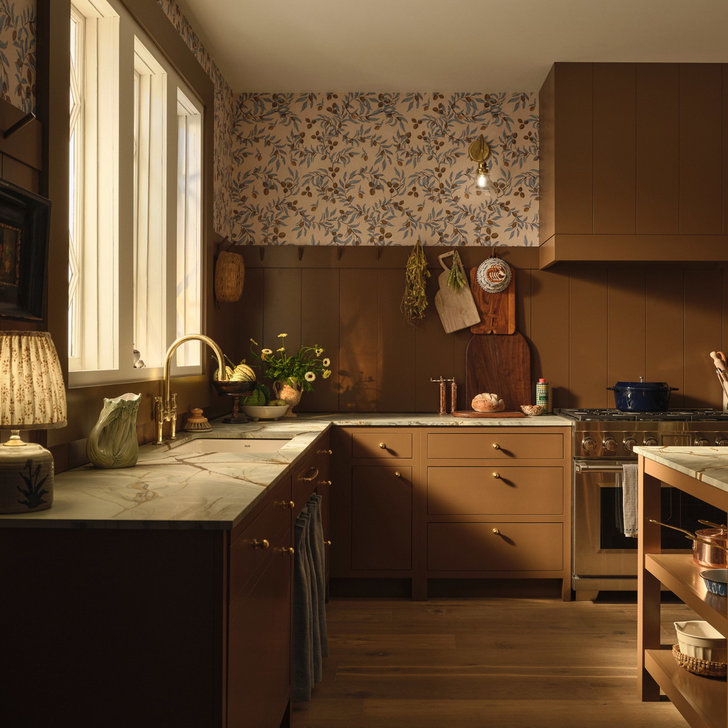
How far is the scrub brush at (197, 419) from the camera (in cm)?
284.8
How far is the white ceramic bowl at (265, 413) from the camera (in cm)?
335.9
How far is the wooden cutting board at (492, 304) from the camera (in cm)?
388.5
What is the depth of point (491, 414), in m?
3.594
